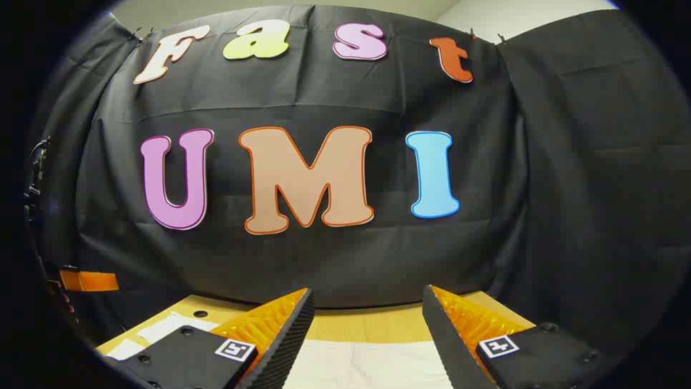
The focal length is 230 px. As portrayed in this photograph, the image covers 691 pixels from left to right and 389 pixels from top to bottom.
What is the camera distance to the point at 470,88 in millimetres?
681

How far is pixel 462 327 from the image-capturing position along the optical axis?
0.081 m

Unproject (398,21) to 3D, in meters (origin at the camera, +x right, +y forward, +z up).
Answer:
(0.193, 0.658, 0.811)

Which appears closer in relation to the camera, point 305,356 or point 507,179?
point 305,356

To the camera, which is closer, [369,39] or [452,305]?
[452,305]

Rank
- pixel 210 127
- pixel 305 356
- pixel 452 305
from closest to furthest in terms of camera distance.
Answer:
pixel 452 305 < pixel 305 356 < pixel 210 127

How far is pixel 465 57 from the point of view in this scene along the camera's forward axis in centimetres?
68.1

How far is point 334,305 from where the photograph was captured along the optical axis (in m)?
0.599

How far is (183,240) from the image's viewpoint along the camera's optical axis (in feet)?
1.693

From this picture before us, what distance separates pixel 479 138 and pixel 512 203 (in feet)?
0.978

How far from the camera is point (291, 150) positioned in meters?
0.560

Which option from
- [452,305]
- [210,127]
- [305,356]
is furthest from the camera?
[210,127]

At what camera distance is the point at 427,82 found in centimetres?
64.2

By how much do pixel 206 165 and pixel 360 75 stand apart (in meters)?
0.534

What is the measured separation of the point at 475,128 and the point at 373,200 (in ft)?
1.550

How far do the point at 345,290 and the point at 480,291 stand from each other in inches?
19.04

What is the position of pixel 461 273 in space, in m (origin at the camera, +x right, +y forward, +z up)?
(0.376, 0.641, -0.297)

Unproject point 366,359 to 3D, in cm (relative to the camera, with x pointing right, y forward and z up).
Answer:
(3.4, 37.1, -40.5)

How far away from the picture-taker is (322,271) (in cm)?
58.6

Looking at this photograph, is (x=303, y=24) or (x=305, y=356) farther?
(x=303, y=24)

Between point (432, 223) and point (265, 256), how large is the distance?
47.8cm

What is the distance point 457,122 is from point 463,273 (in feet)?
1.879

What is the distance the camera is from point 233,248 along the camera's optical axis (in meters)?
0.540
